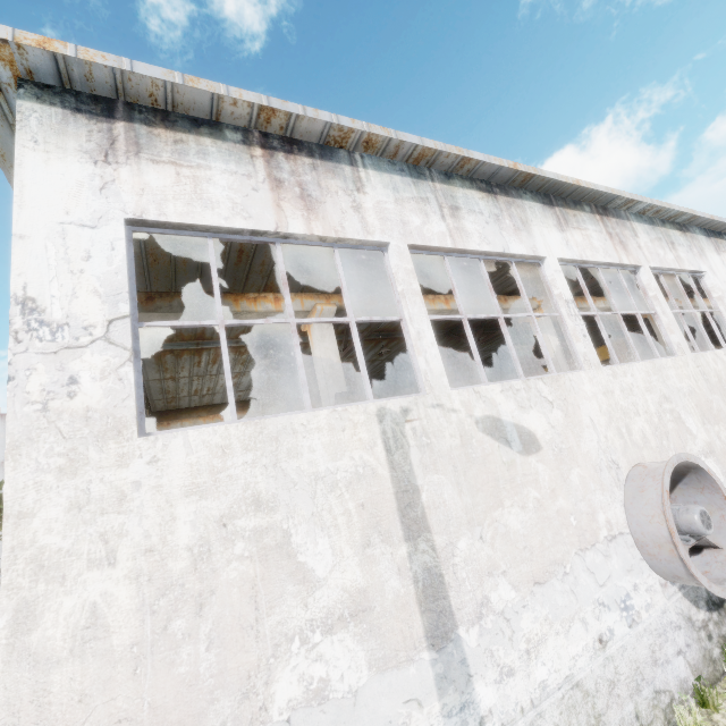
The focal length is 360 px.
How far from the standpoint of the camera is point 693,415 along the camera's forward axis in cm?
840

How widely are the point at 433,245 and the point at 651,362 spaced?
609 cm

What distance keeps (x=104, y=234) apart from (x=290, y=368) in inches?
569

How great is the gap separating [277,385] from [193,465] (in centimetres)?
1735

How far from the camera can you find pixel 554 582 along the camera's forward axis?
5176 millimetres

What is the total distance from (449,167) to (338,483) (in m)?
6.55

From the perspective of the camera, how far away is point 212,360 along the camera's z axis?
594 inches

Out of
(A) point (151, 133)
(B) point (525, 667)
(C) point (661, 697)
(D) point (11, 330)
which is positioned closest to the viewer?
(D) point (11, 330)

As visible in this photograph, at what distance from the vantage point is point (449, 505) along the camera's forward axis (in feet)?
16.0

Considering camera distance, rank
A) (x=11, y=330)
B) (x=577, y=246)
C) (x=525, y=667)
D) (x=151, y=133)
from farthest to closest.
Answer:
(x=577, y=246) > (x=151, y=133) > (x=525, y=667) > (x=11, y=330)

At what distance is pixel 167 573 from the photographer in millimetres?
3371

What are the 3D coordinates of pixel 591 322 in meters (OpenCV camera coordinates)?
(15.41, -2.71, 24.47)

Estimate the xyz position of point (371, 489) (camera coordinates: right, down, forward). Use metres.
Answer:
(0.11, 1.56, 4.48)

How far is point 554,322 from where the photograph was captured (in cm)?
2216

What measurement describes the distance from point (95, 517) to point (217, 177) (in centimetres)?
438

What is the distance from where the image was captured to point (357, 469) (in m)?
4.50

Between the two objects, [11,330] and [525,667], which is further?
[525,667]

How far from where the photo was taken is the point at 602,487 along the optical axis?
6277 mm

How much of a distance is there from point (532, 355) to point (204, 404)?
20.6m

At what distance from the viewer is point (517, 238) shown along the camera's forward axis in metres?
7.77

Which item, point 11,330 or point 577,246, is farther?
point 577,246

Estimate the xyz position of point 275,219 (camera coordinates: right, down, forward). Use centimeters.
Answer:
(-127, -207, 524)

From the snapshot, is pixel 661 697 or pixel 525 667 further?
pixel 661 697
